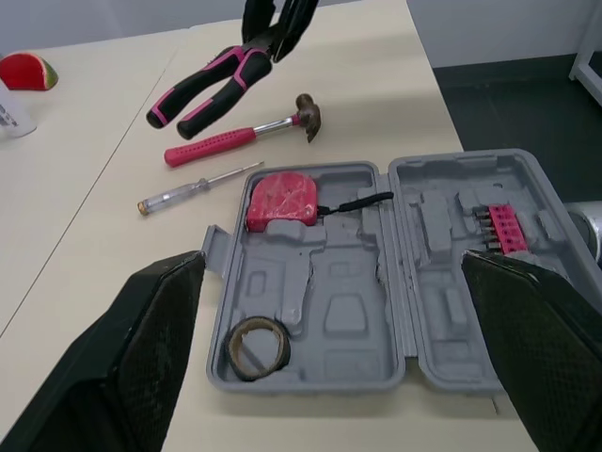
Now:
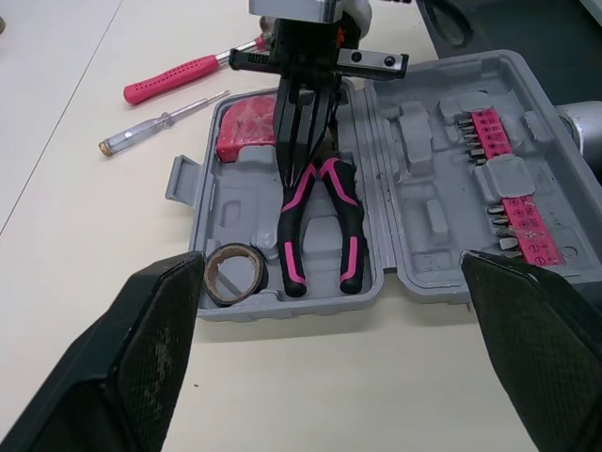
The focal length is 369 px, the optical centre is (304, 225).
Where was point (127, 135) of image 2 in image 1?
[165, 197]
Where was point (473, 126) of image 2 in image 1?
[490, 219]
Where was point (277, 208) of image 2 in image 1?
[303, 284]
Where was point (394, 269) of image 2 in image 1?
[415, 358]
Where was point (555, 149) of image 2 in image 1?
[568, 250]
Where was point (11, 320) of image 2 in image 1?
[32, 373]
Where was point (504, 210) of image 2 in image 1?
hidden
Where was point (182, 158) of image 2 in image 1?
[215, 228]
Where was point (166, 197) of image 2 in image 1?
hidden
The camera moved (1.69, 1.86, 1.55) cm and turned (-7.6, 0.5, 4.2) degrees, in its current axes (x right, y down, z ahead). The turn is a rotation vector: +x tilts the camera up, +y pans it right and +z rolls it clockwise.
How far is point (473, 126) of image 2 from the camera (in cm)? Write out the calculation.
Same point in image 1: (490, 219)
Lens distortion: small
With the camera's turn undone = (490, 219) rotated by (7.6, -0.5, -4.2) degrees = (486, 156)
Disparity in y = 156 - 126 = 30 px
Pixels from centre = 156 - 225 = -69 px
Depth = (focal length · move down - pixels from centre · move ahead) / disparity = (369 · 1.86 - (-69) · 1.55) / 30 = (686.34 - (-106.95)) / 30 = 793.29 / 30 = 26.4 cm
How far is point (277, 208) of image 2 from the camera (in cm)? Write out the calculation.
Same point in image 1: (303, 284)
Lens distortion: small
With the camera's turn undone = (303, 284) rotated by (7.6, -0.5, -4.2) degrees = (302, 235)
Disparity in y = 235 - 208 = 27 px
Pixels from centre = 235 - 225 = 10 px
Depth = (focal length · move down - pixels from centre · move ahead) / disparity = (369 · 1.86 - 10 · 1.55) / 27 = (686.34 - 15.5) / 27 = 670.84 / 27 = 24.8 cm
